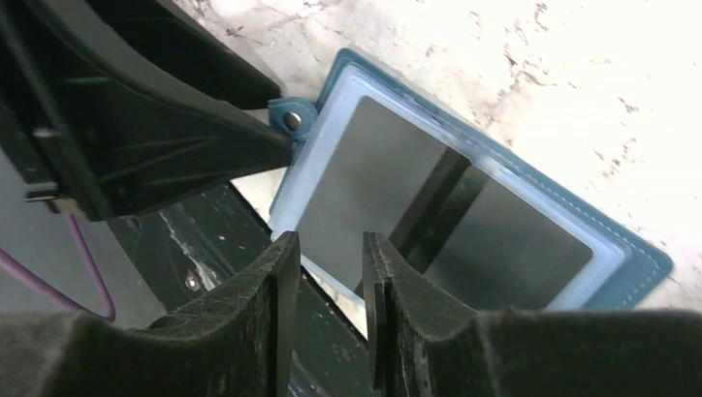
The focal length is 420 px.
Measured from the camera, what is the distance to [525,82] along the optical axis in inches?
6.33

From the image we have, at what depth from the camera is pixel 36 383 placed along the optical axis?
1.21 inches

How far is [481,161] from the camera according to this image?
6.52 inches

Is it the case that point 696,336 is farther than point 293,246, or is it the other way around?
point 293,246

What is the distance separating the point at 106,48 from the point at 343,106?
92mm

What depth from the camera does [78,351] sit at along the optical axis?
0.110 feet

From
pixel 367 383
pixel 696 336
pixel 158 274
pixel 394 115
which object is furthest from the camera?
pixel 158 274

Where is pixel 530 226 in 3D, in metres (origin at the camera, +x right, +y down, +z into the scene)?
(0.068, 0.010, 0.158)

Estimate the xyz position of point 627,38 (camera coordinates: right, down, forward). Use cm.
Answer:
(9.4, -5.5, 14.1)

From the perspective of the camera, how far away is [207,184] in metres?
0.185

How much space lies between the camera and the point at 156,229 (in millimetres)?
310

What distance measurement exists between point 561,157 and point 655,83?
37 mm

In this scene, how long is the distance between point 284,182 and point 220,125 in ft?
0.210

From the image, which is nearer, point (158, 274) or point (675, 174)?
point (675, 174)

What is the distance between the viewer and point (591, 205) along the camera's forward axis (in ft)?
0.504

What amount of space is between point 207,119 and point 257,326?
105mm

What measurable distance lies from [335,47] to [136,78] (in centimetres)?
10.0

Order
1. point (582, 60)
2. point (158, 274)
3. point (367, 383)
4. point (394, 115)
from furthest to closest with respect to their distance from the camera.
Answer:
point (158, 274)
point (367, 383)
point (394, 115)
point (582, 60)

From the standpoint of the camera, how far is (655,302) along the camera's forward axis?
0.481 ft

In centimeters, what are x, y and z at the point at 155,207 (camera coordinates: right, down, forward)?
(-8.2, 0.4, 17.5)

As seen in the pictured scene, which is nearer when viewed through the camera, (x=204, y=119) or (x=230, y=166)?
(x=204, y=119)

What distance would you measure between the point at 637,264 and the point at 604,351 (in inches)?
5.50

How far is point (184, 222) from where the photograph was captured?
293 millimetres
